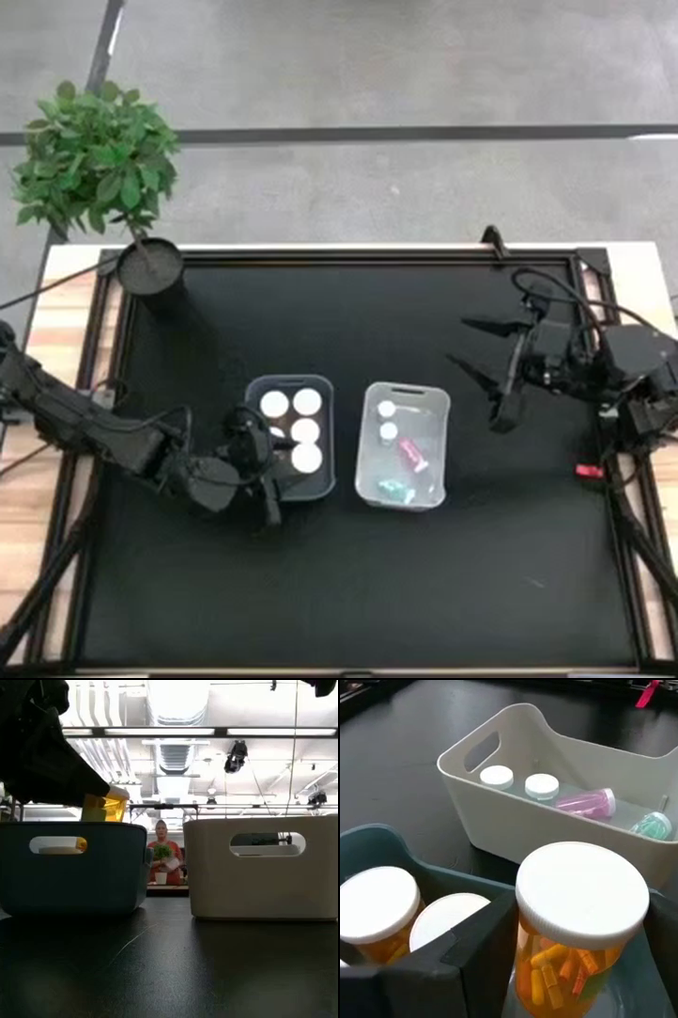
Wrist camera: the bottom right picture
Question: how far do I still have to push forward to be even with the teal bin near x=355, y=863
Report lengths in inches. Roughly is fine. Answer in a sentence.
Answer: The teal bin near x=355, y=863 lies ahead of the gripper tips, along the gripper axis, by 3 inches.

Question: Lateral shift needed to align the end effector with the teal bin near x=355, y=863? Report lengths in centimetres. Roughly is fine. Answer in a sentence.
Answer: The left/right displacement of the teal bin near x=355, y=863 relative to the tool tip is 13 centimetres to the left.

